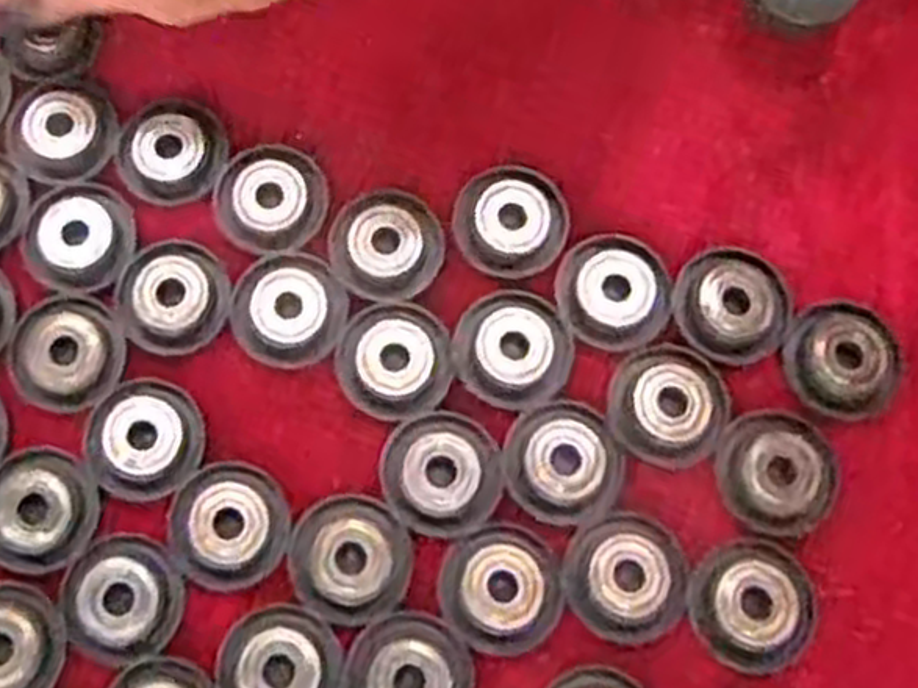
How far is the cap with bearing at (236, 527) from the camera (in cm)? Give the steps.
Endpoints: (228, 464), (228, 591)
True span ≈ 3.4 cm
Apparent span = 591 − 464 = 127 px
Focal length ≈ 1160 px
Depth = focal length × true span ÷ apparent span = 1160 × 3.4 ÷ 127 = 31.1 cm
